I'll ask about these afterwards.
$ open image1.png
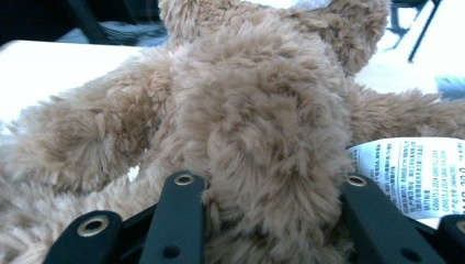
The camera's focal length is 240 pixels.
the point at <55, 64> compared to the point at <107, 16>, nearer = The point at <55, 64>
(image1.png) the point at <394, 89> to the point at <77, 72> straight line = 51.6 cm
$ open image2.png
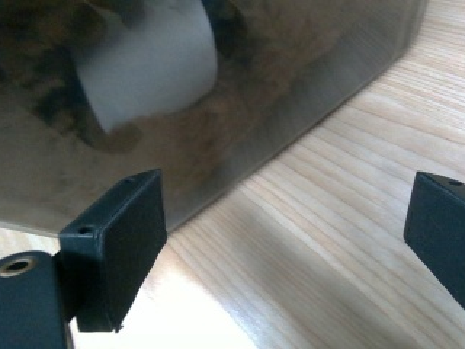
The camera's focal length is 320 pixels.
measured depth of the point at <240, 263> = 13.6 cm
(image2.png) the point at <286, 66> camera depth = 12.2 cm
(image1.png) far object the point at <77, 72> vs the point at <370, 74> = The point at <77, 72>
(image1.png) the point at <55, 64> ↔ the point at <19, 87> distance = 7.3 cm
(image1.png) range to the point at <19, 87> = 43.5 cm
